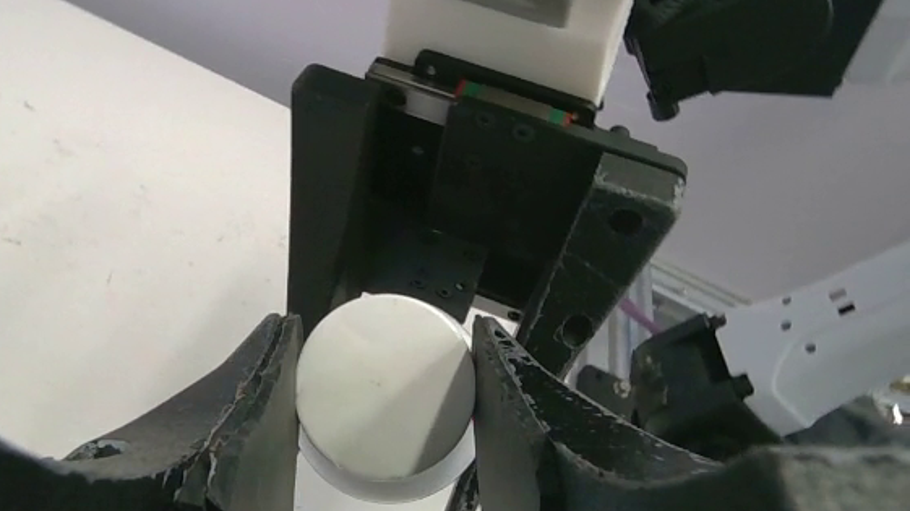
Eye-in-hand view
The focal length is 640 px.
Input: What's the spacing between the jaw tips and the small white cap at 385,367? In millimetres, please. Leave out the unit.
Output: 19
